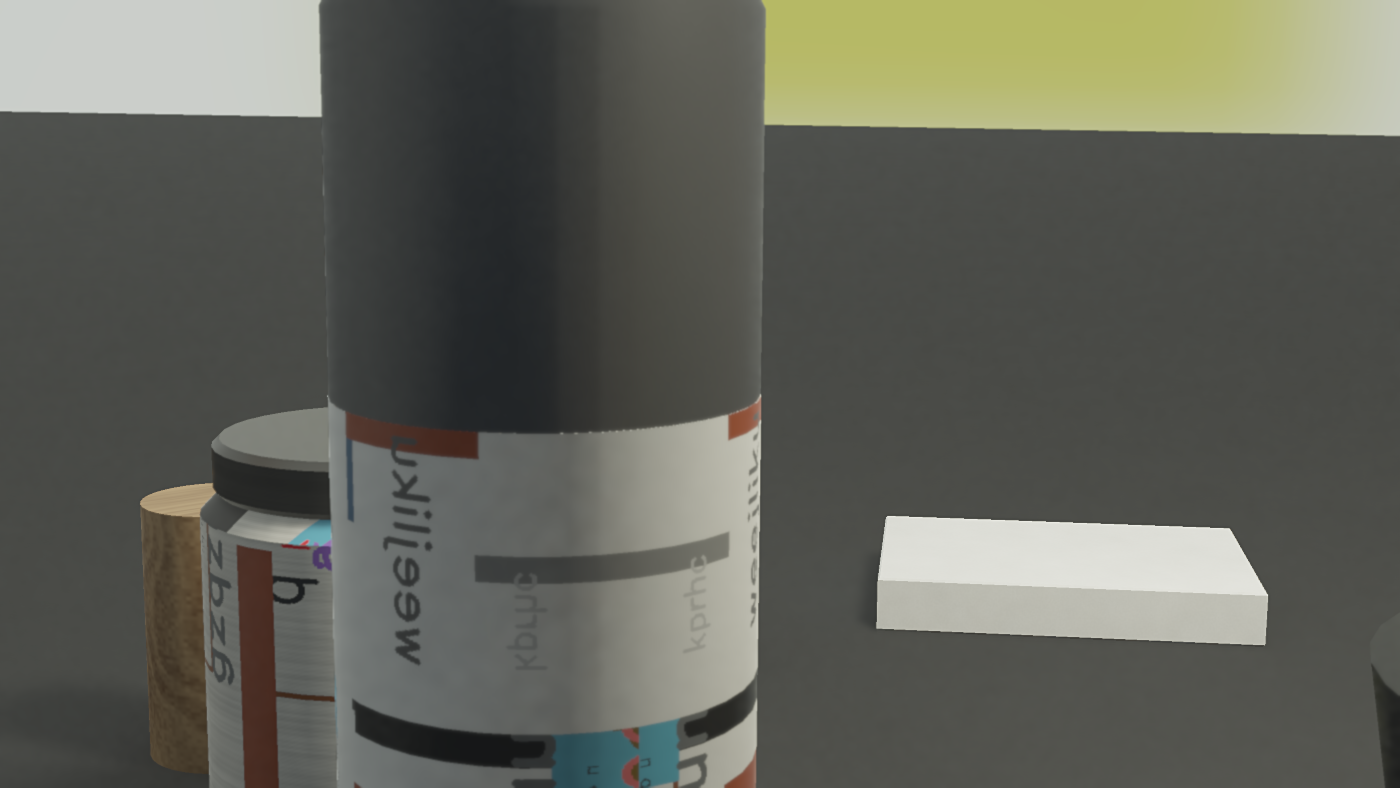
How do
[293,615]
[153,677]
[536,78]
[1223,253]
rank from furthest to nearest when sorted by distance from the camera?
[1223,253]
[153,677]
[293,615]
[536,78]

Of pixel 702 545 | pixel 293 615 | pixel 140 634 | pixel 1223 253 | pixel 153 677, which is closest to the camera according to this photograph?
pixel 702 545

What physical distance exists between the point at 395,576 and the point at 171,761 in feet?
0.91

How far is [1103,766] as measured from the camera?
63.7 centimetres

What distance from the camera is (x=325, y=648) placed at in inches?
19.74

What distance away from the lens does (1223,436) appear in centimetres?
116.6

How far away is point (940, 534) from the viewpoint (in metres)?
0.84

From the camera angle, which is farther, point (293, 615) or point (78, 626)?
point (78, 626)

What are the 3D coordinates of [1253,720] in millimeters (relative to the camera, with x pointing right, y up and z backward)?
(188, -111, -681)

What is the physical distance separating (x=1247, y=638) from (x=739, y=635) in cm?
41.5

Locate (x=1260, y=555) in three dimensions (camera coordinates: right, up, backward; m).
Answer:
(0.251, -0.072, -0.898)

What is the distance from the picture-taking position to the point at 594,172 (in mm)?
362

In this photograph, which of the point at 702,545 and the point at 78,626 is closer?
the point at 702,545

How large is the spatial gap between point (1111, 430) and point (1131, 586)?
0.42 meters

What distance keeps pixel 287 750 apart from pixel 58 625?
0.30 metres

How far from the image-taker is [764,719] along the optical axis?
67.8 centimetres

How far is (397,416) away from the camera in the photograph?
0.38 m

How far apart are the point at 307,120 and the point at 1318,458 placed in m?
4.31

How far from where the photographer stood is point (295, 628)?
0.50 metres

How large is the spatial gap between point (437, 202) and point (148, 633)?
0.31 metres

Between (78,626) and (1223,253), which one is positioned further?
(1223,253)

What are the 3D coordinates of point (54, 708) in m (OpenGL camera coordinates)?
(-0.219, -0.107, -0.683)

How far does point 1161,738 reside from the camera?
0.66 metres
